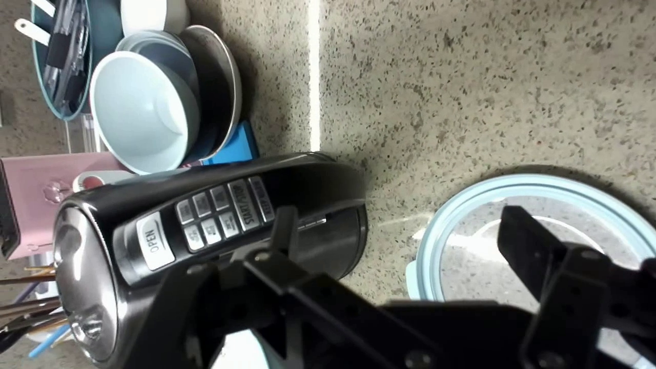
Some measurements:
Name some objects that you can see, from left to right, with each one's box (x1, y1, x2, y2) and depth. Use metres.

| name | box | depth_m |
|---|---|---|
| paintbrush | [0, 312, 66, 332] | 0.434 |
| pink box | [0, 152, 125, 259] | 0.409 |
| white handled utensil | [14, 18, 50, 46] | 0.645 |
| blue utensil container | [31, 0, 123, 121] | 0.530 |
| light blue bowl | [90, 51, 200, 174] | 0.506 |
| metal bowl | [179, 25, 242, 160] | 0.463 |
| blue plastic object | [202, 121, 259, 165] | 0.488 |
| clear round plastic lid | [436, 196, 641, 365] | 0.330 |

